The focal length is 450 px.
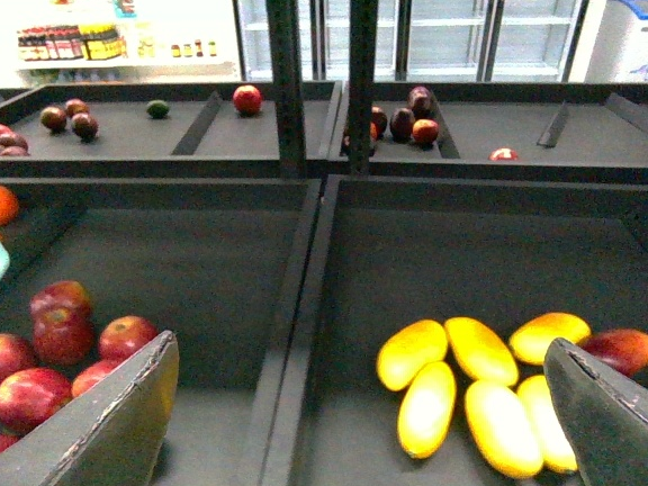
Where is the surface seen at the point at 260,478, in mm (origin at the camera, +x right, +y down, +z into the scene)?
(-57, 210, 394)

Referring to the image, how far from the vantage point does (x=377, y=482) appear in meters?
0.47

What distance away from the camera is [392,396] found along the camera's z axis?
0.57m

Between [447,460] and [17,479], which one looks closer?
[17,479]

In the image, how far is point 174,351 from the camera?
9.7cm

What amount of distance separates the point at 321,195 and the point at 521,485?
0.55m

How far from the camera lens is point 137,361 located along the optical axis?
0.280ft

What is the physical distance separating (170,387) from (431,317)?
651mm

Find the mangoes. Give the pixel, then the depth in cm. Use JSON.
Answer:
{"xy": [428, 405], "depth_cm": 49.5}

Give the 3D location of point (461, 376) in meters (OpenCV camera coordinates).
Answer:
(0.182, 0.176, 0.586)

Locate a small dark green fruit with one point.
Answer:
(158,109)

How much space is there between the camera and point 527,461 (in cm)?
43.7

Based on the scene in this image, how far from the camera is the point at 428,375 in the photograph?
0.54m

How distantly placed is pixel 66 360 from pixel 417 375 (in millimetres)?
474

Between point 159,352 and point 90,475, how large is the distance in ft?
0.08

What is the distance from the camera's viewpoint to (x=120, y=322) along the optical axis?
0.61 meters

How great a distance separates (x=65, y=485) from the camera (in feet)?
0.21

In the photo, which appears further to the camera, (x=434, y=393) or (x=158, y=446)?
(x=434, y=393)

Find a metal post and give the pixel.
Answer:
(285, 77)

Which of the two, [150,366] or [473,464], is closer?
[150,366]
